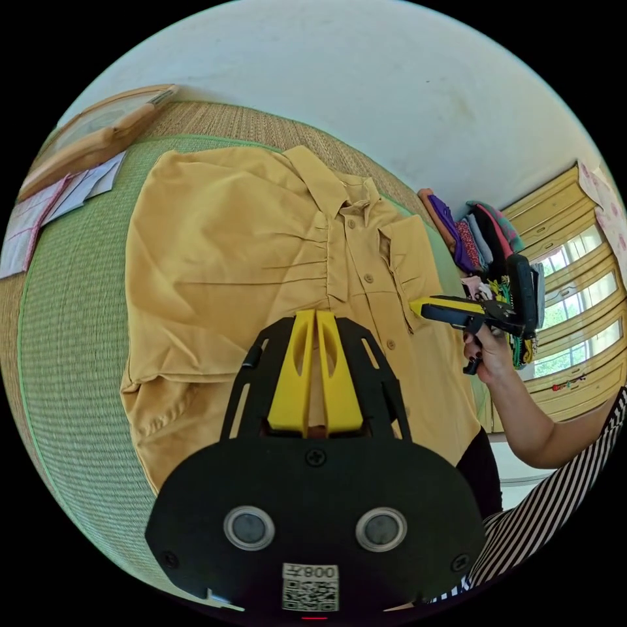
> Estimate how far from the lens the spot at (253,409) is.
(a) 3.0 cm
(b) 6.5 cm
(b)
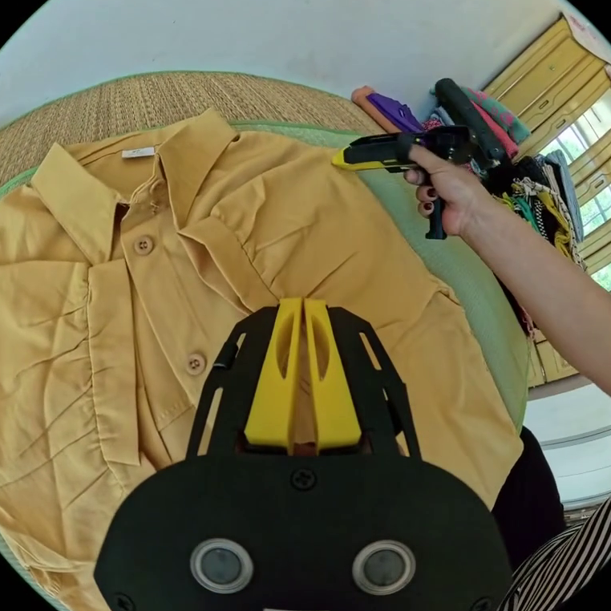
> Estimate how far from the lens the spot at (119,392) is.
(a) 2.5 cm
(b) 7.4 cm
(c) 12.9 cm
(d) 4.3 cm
(c)
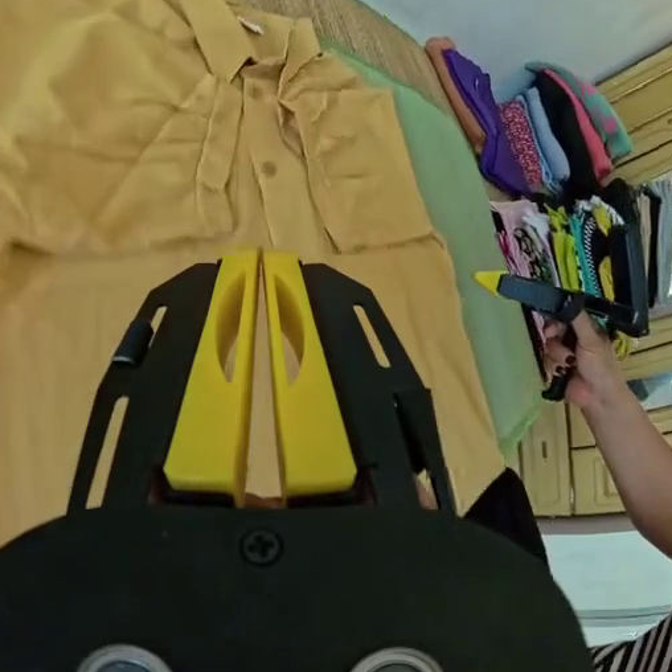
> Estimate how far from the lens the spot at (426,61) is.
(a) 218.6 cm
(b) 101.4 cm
(b)
